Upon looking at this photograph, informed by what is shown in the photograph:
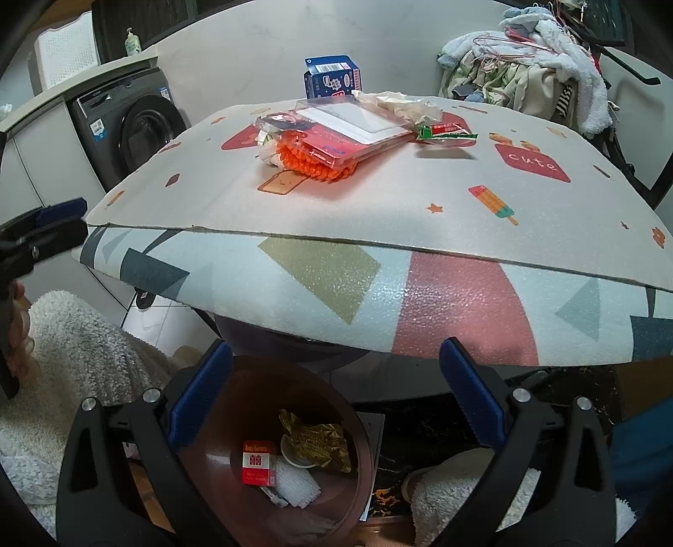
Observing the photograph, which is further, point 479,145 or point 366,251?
point 479,145

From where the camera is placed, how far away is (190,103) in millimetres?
995

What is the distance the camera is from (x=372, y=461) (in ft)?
0.640

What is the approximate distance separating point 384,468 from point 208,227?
550 mm

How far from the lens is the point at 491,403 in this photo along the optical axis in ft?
0.205

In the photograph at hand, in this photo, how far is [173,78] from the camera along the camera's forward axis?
864mm

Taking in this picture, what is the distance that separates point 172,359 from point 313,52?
1.285 m

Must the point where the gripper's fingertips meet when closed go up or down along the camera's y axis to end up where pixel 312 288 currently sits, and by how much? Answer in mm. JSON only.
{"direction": "up", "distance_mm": 26}

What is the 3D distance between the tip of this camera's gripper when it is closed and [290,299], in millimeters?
40

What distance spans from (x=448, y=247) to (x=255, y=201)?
163 millimetres

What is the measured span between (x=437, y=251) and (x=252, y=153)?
0.893 ft

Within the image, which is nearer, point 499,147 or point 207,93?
point 499,147

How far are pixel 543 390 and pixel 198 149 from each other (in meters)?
0.931

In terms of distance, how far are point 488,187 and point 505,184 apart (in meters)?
0.023

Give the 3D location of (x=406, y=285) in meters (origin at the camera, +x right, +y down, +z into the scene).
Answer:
(0.039, 0.009, 0.142)

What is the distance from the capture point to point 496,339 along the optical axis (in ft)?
0.378

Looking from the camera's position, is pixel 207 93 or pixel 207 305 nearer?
pixel 207 305

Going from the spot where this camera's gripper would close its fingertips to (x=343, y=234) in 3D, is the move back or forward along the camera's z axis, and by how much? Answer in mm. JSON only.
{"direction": "forward", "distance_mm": 42}

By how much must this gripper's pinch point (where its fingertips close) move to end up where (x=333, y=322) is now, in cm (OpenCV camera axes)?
(-0.3, -0.8, 1.1)

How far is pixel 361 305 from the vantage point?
5.55 inches

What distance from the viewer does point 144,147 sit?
0.888 metres

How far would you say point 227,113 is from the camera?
54.5 centimetres

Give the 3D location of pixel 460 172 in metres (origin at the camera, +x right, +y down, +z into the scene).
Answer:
(0.116, -0.092, 0.212)

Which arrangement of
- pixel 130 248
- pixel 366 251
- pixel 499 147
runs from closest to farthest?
pixel 366 251 < pixel 130 248 < pixel 499 147

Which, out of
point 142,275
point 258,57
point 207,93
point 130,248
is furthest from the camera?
point 207,93

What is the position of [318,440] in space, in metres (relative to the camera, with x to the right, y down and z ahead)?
(-0.030, 0.269, 0.343)

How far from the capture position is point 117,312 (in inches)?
29.39
